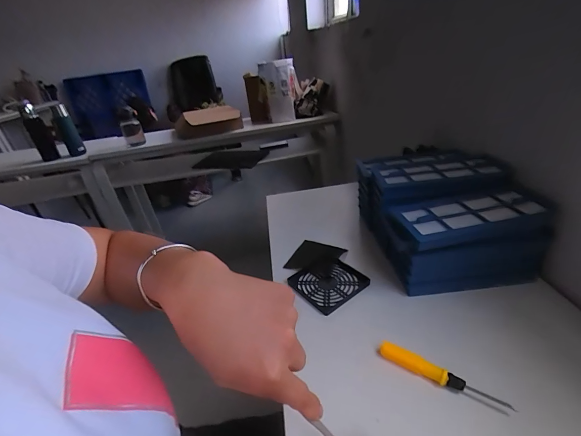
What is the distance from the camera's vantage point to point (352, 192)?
0.75 m

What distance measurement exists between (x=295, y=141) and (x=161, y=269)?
5.137ft

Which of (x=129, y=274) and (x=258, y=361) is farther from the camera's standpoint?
(x=129, y=274)

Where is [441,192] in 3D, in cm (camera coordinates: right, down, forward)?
(23.1, -3.8, 46.3)

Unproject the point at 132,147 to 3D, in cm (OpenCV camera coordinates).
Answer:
(-74.4, -32.9, 141.6)

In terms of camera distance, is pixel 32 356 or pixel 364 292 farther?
pixel 364 292

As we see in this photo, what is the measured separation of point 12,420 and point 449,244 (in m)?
0.43

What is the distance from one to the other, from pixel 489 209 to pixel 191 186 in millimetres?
2280

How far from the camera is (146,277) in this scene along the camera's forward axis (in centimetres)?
26.0

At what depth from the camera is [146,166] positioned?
1.64 m

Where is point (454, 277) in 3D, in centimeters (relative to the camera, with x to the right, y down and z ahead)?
(23.5, 8.5, 43.2)

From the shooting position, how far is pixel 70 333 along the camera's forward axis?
0.704 feet

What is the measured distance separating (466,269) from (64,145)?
1666 millimetres

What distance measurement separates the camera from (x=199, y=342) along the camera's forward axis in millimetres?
213

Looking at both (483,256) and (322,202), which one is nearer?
(483,256)

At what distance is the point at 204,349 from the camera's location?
0.21m

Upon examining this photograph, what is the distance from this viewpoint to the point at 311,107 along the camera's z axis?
1.44 metres

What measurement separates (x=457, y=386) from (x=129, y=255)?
373 millimetres

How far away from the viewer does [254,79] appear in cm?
142.7

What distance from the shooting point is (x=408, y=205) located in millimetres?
459

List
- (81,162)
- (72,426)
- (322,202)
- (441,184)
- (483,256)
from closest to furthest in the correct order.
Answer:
1. (72,426)
2. (483,256)
3. (441,184)
4. (322,202)
5. (81,162)

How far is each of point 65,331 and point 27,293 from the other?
0.127 ft

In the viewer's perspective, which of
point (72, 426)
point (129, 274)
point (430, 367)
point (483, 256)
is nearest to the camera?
point (72, 426)
